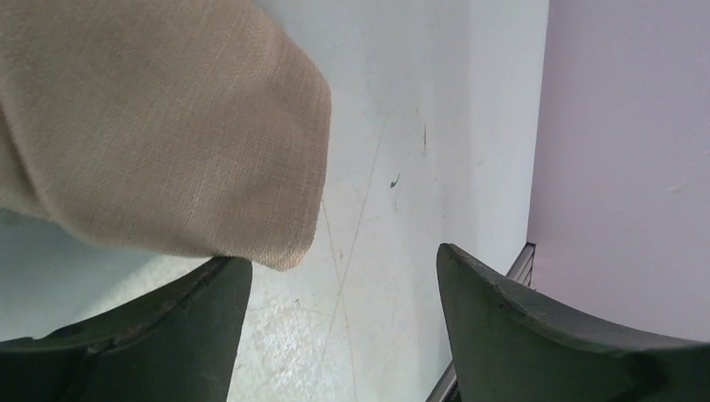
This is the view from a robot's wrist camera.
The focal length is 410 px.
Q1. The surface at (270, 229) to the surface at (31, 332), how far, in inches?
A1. 3.0 inches

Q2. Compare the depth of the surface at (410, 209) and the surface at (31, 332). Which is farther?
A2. the surface at (410, 209)

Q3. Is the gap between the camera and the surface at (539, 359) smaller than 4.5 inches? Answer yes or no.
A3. yes

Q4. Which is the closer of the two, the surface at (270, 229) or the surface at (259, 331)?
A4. the surface at (270, 229)

